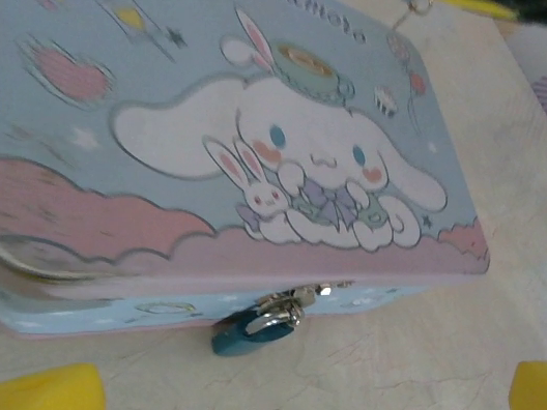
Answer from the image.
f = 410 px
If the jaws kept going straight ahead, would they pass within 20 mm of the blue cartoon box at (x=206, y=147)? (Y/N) N
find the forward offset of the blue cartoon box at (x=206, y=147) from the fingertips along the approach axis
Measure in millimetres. About 39 mm
